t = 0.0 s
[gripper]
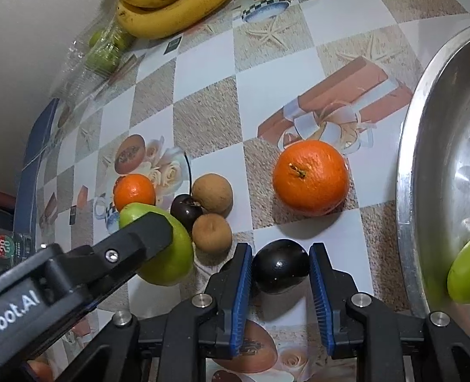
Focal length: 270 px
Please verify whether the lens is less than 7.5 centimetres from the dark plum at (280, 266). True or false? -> false
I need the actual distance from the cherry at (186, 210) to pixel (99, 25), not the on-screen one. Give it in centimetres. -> About 41.7 centimetres, straight-line.
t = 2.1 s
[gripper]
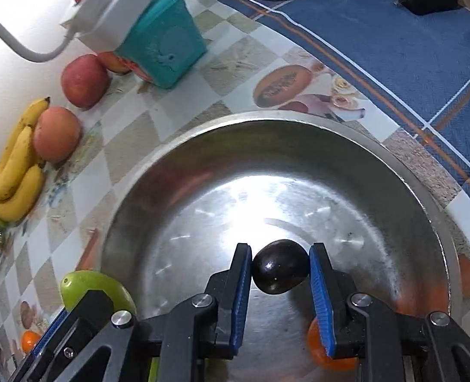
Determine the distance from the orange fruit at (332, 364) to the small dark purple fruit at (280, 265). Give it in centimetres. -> They're about 5.9 centimetres apart.
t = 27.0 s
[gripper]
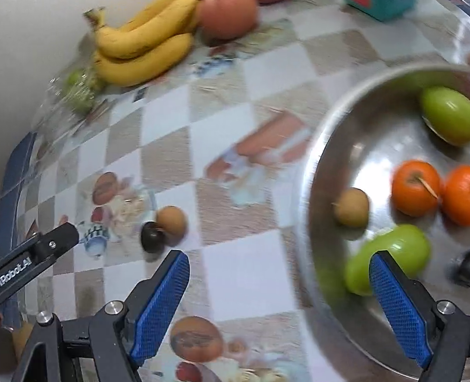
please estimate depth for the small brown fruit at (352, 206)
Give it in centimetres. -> Estimated at 15.4 centimetres.
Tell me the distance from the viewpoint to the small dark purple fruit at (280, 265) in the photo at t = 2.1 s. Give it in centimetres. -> About 11.5 centimetres from the camera.
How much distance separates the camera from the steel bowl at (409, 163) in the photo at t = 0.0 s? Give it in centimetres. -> 9.6 centimetres, roughly.
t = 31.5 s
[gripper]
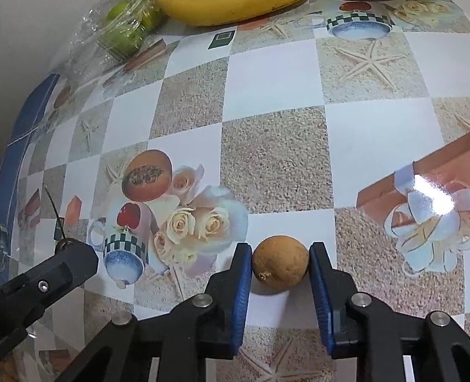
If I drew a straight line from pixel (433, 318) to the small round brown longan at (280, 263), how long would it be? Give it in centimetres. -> Looks like 6.7 centimetres.
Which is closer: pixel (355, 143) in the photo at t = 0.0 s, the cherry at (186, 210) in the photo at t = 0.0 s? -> Pixel (355, 143) in the photo at t = 0.0 s is nearer.
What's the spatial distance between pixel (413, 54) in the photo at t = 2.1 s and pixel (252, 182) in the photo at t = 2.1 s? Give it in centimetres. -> They're about 17.6 centimetres apart.
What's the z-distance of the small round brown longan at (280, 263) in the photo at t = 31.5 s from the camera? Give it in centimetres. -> About 10.9 centimetres from the camera.
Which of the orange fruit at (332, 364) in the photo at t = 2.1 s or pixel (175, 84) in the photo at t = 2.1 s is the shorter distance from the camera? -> Looks like the orange fruit at (332, 364) in the photo at t = 2.1 s.
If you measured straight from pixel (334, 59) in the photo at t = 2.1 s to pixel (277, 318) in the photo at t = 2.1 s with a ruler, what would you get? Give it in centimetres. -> I get 20.5 centimetres.
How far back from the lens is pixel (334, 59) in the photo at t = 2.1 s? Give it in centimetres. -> It's about 19.3 centimetres away.
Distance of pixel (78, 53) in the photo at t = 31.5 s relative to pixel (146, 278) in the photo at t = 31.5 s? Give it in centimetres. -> roughly 27.1 centimetres
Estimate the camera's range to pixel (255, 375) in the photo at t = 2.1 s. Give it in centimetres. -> The depth is 14.0 centimetres.
